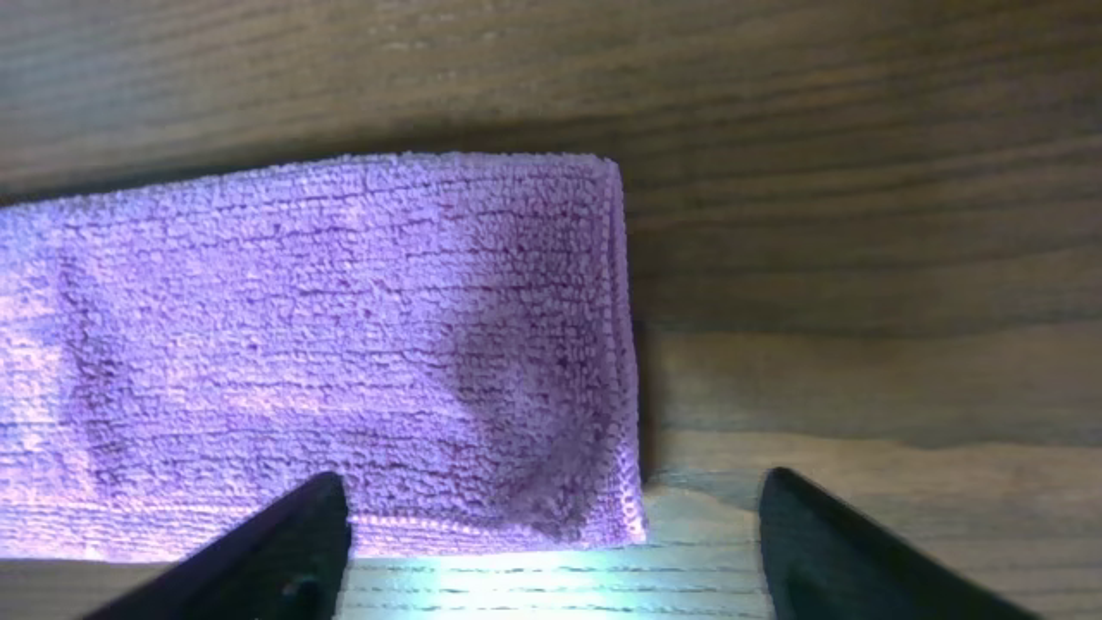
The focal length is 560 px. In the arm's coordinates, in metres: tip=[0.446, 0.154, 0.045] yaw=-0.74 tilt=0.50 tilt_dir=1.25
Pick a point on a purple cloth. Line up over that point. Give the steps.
Purple cloth: at (346, 316)
Where the gripper would land: (577, 463)
Offset right in the picture ≈ -0.059 m
Offset up in the picture ≈ 0.034 m
Picture right, in the arm's axes = (cos(yaw), sin(yaw)) = (cos(-0.74), sin(-0.74)) = (0.738, -0.674)
Picture up, in the arm's axes = (-sin(yaw), cos(yaw)) = (0.674, 0.738)
Move = offset right · picture right + offset up · picture up = -0.059 · (0.738, -0.674) + 0.034 · (0.674, 0.738) = (-0.021, 0.065) m
Goal = tip + move = (0.446, 0.154) + (-0.021, 0.065) = (0.425, 0.219) m
Length of the move = √((-0.021)² + 0.065²) = 0.068 m
Lined up to begin with (within 0.02 m)? 0.068 ≥ 0.02, so no
